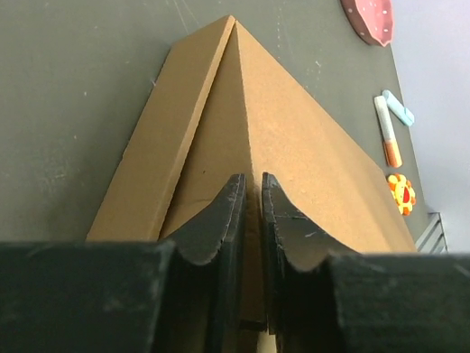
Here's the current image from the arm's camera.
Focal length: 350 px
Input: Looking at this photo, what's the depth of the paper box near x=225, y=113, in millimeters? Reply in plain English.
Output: 182 mm from the camera.
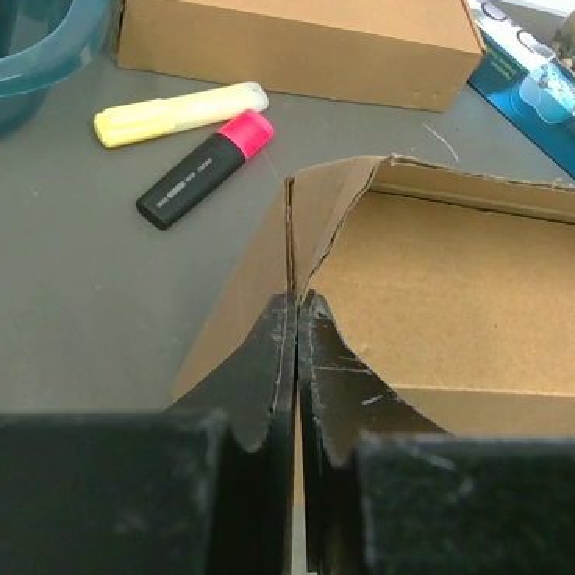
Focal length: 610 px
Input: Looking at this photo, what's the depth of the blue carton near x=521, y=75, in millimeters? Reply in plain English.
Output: 503 mm from the camera.
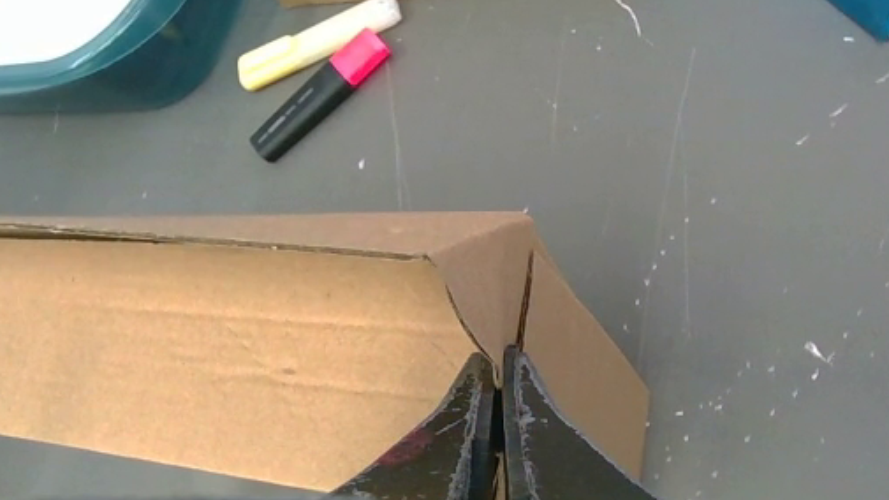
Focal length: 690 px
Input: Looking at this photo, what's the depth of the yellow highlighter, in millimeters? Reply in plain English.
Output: 451 mm from the camera.
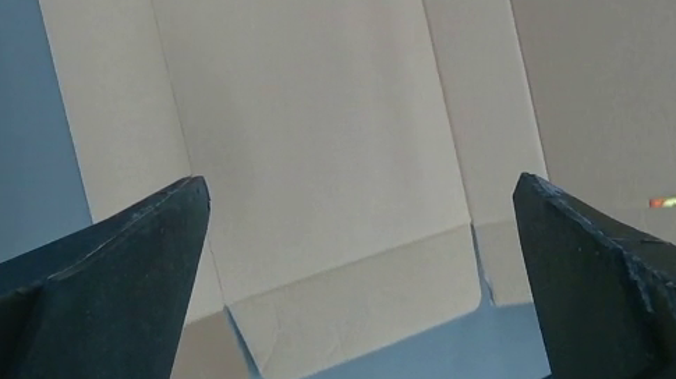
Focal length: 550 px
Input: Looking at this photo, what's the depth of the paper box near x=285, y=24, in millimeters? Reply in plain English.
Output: 380 mm from the camera.
